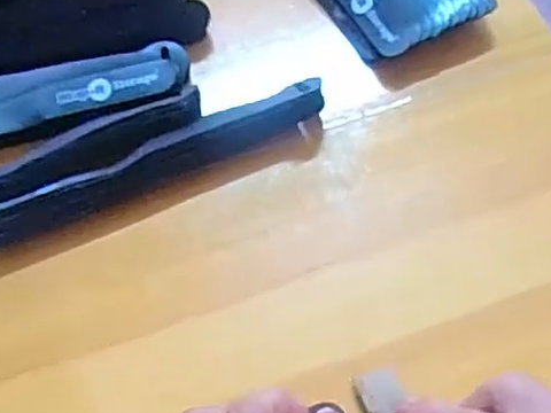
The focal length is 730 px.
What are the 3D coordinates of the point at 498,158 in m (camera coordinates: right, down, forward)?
(0.126, -0.027, 0.417)

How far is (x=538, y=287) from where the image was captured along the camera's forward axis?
0.393 meters

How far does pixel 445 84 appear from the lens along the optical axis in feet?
1.413

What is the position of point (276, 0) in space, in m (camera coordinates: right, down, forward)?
(0.000, -0.131, 0.469)

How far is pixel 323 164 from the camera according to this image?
0.407 metres

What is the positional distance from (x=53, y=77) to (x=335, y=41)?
0.551 feet

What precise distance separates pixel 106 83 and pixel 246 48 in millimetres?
94

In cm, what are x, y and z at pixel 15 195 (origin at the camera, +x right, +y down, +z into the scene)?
(-13.6, -0.6, 37.9)

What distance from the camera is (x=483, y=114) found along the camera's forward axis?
42.6 centimetres

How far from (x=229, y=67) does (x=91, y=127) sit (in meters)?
0.098

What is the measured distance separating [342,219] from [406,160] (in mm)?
53

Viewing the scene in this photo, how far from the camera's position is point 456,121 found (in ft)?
1.394

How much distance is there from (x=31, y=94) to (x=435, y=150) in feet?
0.748

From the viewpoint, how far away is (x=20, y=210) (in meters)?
0.380

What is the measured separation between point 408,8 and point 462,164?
0.319 ft

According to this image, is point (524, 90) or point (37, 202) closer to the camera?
point (37, 202)

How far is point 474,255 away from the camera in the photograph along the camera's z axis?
0.398m

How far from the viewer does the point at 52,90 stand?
403 millimetres

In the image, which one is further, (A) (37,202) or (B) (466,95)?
(B) (466,95)

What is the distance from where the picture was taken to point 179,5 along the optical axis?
449 mm
